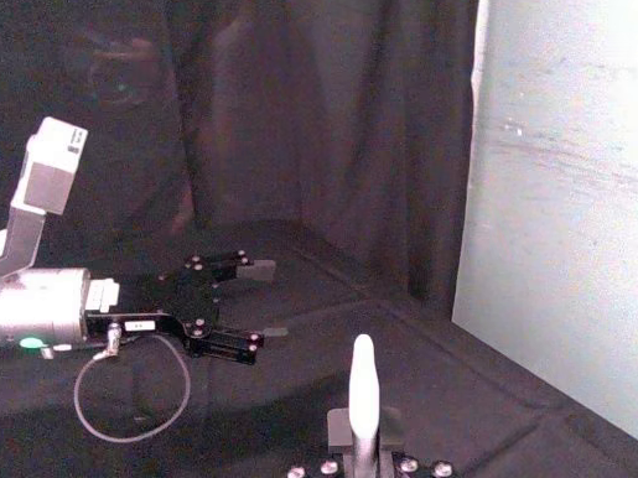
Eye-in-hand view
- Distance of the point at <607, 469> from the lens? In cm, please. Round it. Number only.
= 38
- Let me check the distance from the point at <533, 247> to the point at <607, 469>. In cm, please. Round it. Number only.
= 49
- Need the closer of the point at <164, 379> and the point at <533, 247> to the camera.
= point at <164, 379>
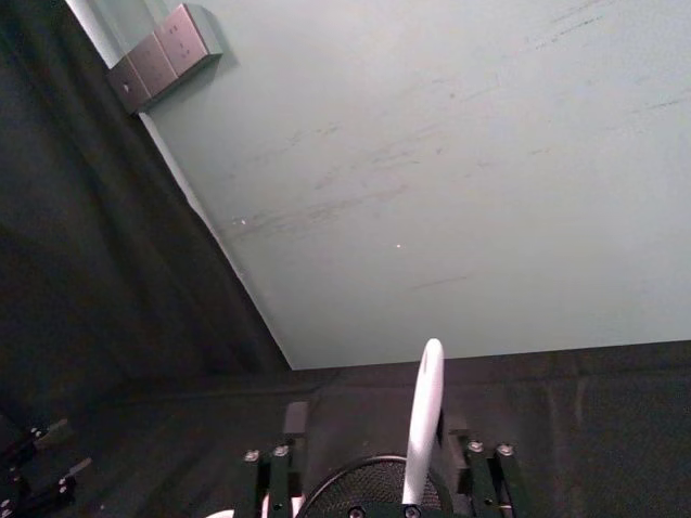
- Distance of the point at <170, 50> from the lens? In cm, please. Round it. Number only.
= 76
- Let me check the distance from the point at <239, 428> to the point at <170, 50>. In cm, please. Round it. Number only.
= 66
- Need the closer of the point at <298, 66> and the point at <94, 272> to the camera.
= point at <298, 66>
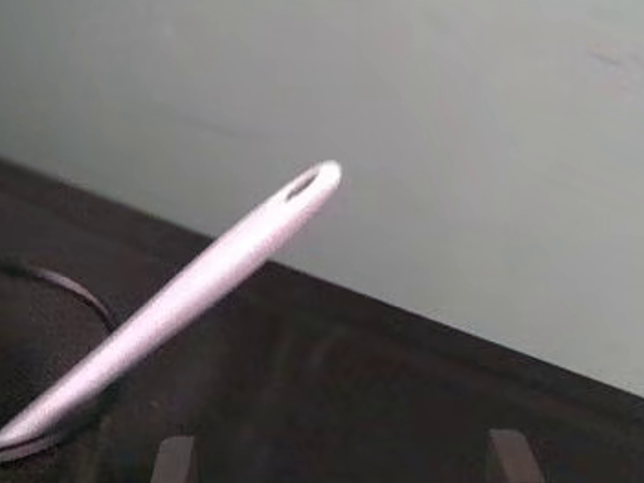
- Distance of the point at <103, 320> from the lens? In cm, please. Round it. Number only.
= 23
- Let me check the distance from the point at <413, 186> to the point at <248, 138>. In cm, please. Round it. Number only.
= 18
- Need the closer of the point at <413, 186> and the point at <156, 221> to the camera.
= point at <156, 221>
